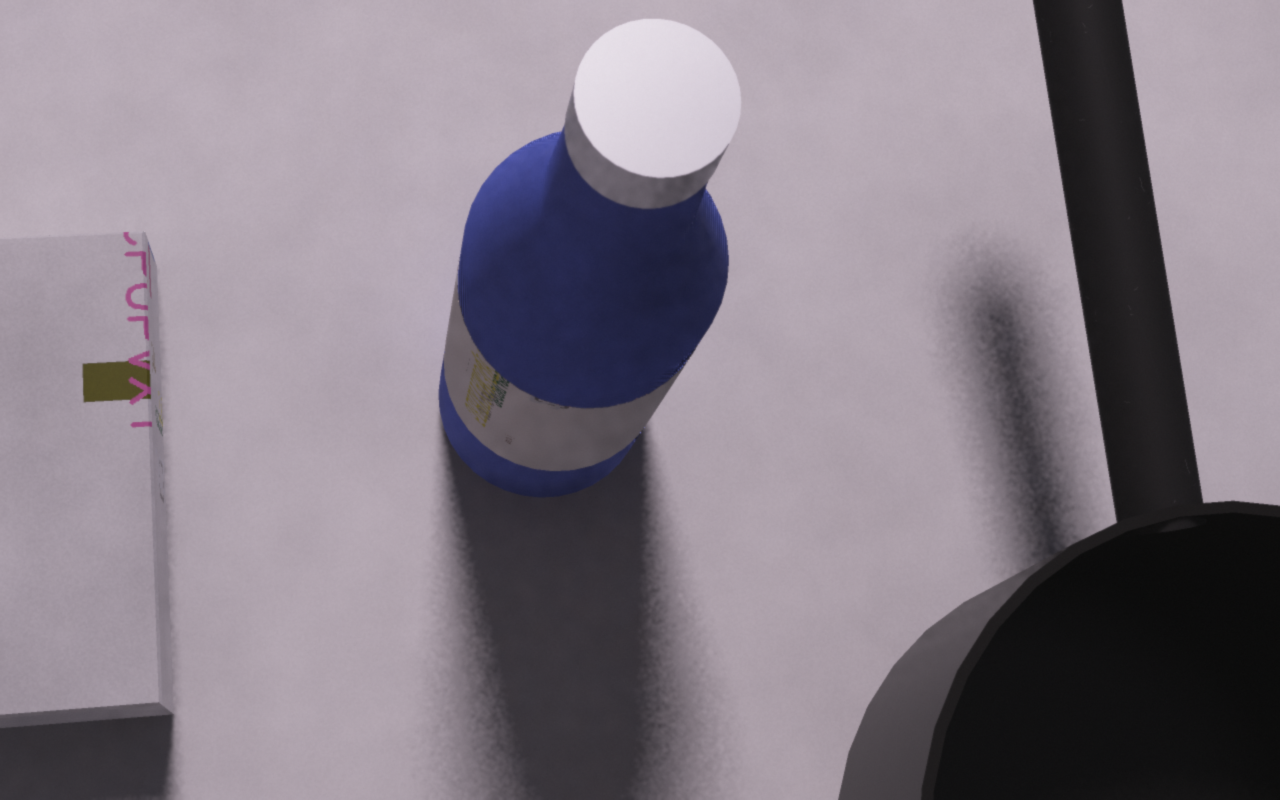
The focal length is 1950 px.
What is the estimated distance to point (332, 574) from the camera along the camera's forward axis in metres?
0.549

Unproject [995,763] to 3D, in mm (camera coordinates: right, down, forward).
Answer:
(102, 104, 559)

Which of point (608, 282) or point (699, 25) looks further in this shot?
point (699, 25)

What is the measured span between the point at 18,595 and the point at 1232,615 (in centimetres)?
34.4

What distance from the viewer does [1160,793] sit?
0.563 m

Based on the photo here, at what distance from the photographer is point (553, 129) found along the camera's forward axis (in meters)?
0.588

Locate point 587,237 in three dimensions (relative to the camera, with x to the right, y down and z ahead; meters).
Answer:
(-0.010, -0.032, 0.382)

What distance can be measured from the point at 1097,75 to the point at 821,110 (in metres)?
0.127

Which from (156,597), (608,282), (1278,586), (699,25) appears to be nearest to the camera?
(608,282)

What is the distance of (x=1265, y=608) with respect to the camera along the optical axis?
0.564 m

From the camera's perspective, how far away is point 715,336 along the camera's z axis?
0.581 meters

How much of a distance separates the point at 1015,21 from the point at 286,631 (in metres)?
0.294

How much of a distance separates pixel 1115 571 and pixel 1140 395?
98 millimetres

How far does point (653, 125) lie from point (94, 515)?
0.234 metres

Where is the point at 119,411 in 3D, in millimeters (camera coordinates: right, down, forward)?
(-138, 3, 517)

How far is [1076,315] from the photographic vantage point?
1.962ft

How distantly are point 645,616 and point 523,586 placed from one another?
3.6 centimetres

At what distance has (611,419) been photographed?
1.535ft

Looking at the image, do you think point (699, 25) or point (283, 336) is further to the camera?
point (699, 25)

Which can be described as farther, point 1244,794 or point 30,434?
point 1244,794

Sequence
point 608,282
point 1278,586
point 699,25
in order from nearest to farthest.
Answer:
point 608,282 → point 1278,586 → point 699,25

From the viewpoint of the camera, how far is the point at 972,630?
0.485m

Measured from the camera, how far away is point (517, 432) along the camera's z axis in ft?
1.606
